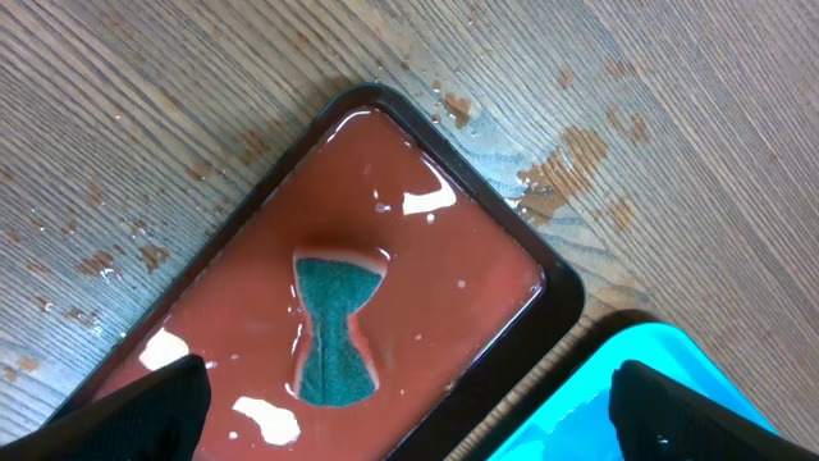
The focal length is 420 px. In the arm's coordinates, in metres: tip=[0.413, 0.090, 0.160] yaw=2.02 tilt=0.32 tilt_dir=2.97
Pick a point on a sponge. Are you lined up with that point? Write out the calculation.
Sponge: at (339, 275)
Spot straight below the gripper: (359, 234)
Error right in the picture ≈ -0.013 m
Error up in the picture ≈ -0.016 m
Picture right, in the arm's axes = (cos(yaw), sin(yaw)) = (cos(2.02), sin(2.02)) = (-0.434, 0.901)
Picture up, in the arm's axes = (-sin(yaw), cos(yaw)) = (-0.901, -0.434)
Move = error right × picture right + error up × picture up = -0.013 × (-0.434, 0.901) + (-0.016) × (-0.901, -0.434) = (0.020, -0.005) m
Goal = tip + move = (0.413, 0.090) + (0.020, -0.005) = (0.433, 0.085) m
Distance to move = √(0.020² + (-0.005)²) = 0.021 m
Lined up (within 0.02 m)? 0.021 ≥ 0.02, so no
